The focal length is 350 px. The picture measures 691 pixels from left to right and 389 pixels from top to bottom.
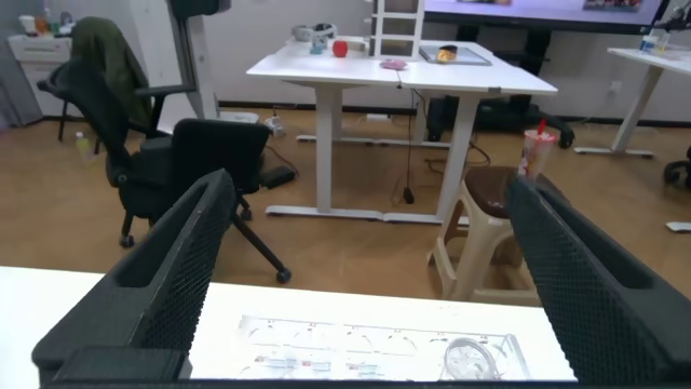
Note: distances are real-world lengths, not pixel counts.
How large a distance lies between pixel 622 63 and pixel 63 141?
4326mm

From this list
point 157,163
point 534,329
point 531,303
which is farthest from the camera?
point 531,303

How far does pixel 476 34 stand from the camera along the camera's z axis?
8.451 feet

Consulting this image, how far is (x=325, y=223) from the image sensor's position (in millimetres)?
1734

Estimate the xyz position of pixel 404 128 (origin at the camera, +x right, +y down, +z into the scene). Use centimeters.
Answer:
(50.3, -57.5, 287.3)

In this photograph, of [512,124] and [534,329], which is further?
[512,124]

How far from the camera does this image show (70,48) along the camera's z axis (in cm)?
250.2

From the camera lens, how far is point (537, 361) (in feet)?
1.160

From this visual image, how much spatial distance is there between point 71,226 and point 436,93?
246.3 cm

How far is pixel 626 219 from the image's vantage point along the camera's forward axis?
1.844 metres

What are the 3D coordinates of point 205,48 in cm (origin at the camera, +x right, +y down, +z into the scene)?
(-74.4, -81.4, 188.9)

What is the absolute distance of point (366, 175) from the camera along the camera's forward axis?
7.117 feet

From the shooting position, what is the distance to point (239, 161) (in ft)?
3.221

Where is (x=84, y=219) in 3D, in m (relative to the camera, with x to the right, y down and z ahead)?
(-1.268, 0.106, 1.704)

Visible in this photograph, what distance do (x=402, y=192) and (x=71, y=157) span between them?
2.132m

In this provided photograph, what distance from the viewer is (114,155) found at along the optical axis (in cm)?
92.4

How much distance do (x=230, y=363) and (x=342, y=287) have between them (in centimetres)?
106.2

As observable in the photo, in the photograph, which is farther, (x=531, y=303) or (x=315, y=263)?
(x=315, y=263)

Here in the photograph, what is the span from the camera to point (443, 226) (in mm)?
1410

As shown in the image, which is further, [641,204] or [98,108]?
[641,204]

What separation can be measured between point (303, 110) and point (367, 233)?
1818mm

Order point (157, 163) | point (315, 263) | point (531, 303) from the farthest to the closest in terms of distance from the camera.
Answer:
point (315, 263)
point (531, 303)
point (157, 163)

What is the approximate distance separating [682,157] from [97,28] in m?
4.164
